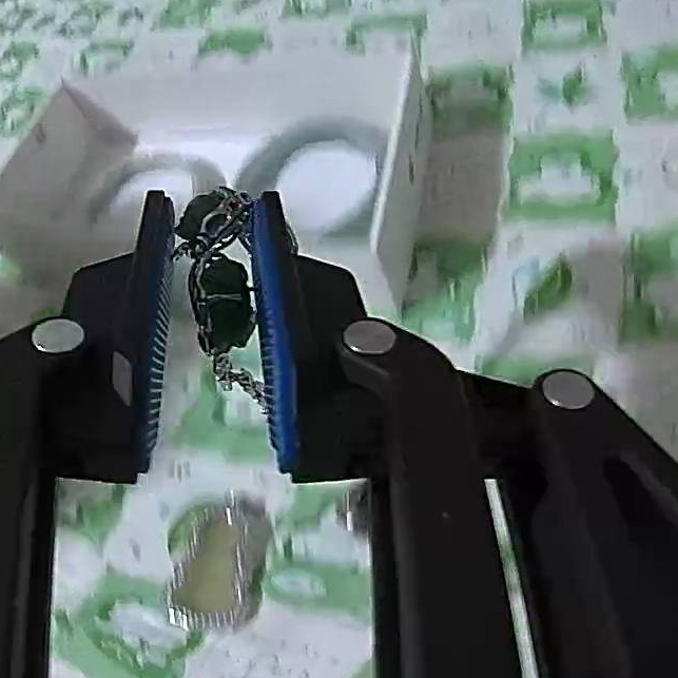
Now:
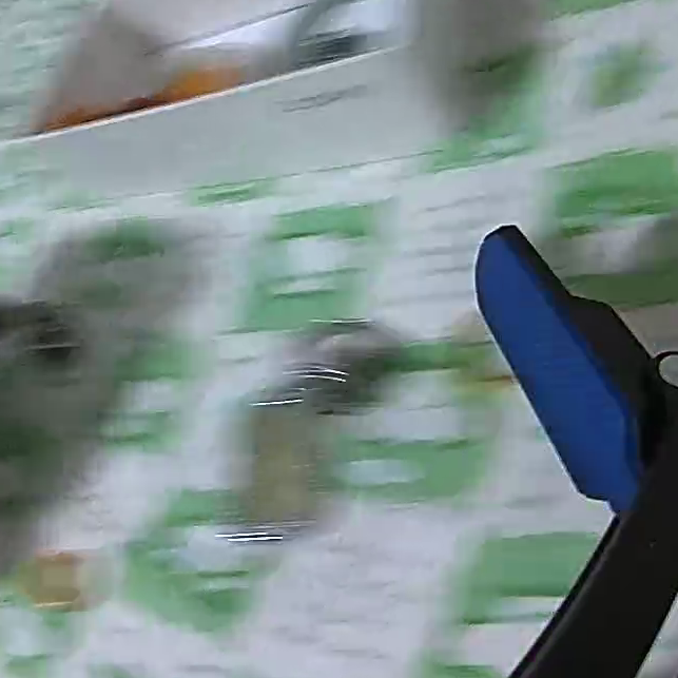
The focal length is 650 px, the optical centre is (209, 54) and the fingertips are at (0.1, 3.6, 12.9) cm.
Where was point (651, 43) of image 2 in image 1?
[579, 265]
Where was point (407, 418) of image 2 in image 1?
[320, 539]
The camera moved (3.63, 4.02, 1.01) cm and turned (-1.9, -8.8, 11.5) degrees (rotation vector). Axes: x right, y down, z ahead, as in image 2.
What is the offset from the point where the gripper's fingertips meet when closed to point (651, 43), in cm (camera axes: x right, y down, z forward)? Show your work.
In image 1: (579, 265)
Lens distortion: too large to triangulate
Estimated depth ≈ 15.7 cm
Right of the camera ≈ 12.8 cm
Down from the camera ≈ -0.3 cm
From the fingertips = (right, down, depth) − fingertips = (12.8, -0.3, 15.7) − (0.1, 3.6, 12.9) = (12.7, -3.9, 2.8) cm
Between the fingers? no
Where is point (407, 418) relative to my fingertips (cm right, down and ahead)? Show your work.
In image 1: (320, 539)
Lens distortion: too large to triangulate
Estimated depth ≈ 13.6 cm
Right of the camera ≈ 4.9 cm
Down from the camera ≈ 8.9 cm
From the fingertips = (right, down, depth) − fingertips = (4.9, 8.9, 13.6) − (0.1, 3.6, 12.9) = (4.8, 5.3, 0.7) cm
Between the fingers? no
